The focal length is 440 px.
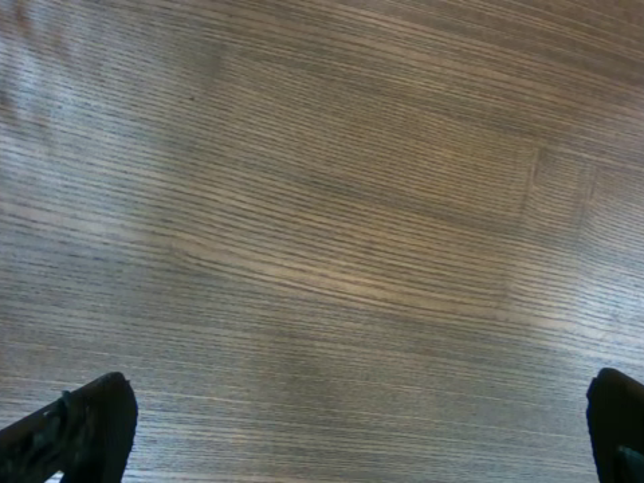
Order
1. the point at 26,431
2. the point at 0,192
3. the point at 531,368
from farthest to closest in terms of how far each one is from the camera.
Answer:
the point at 531,368, the point at 0,192, the point at 26,431

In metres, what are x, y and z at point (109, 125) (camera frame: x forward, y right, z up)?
(0.200, -0.093, 0.051)

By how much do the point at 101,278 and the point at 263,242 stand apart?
0.234 ft

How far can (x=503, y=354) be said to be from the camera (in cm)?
22.0

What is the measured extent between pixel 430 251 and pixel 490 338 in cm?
5.6

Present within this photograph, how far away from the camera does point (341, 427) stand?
211 millimetres

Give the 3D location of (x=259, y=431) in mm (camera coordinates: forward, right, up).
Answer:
(207, -29, -89)

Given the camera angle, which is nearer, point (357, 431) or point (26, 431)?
point (26, 431)

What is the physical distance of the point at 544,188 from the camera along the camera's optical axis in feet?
0.730

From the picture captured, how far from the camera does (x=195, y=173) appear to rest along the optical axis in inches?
8.02

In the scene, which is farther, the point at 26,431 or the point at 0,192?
the point at 0,192

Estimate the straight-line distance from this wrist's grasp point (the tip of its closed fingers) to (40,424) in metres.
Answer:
0.057

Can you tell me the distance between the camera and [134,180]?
0.659ft

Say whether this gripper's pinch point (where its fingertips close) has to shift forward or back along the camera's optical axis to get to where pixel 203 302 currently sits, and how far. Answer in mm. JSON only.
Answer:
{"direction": "forward", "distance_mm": 109}

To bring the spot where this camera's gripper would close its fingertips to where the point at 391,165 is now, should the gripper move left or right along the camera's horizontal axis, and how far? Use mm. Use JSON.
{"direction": "right", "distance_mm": 26}

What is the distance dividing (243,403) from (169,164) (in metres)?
0.114

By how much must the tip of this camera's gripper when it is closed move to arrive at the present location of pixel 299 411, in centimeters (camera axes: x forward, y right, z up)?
(11.4, -1.8, -4.7)

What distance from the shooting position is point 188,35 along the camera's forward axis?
204 mm

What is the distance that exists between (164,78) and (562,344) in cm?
24.0

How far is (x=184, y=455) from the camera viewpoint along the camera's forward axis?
0.203 metres

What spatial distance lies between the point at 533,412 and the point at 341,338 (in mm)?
113

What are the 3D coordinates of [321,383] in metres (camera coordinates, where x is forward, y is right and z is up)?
(0.210, 0.000, -0.068)

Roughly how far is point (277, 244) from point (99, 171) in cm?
8.3

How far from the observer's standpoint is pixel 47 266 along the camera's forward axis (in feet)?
0.646

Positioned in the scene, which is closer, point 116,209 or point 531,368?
point 116,209

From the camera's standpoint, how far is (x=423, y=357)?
0.215 meters

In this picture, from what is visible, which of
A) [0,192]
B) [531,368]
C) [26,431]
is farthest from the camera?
[531,368]
